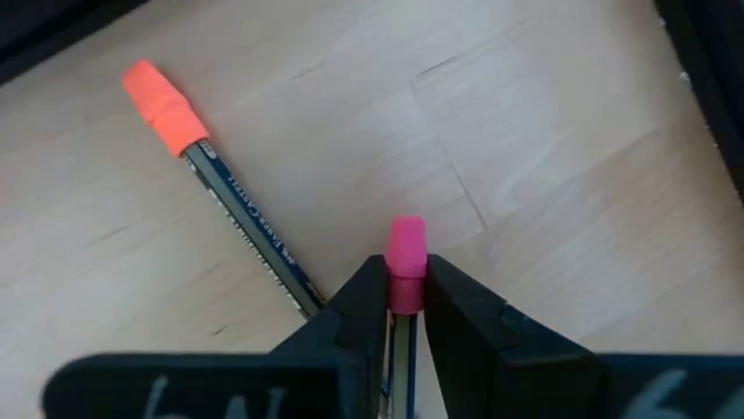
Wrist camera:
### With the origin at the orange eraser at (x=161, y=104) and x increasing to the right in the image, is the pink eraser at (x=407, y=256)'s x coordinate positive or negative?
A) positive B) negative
A) positive

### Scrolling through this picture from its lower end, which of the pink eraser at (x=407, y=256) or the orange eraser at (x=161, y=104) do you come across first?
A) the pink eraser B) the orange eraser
A) the pink eraser

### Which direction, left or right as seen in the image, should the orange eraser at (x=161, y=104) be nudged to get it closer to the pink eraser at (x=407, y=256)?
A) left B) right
B) right

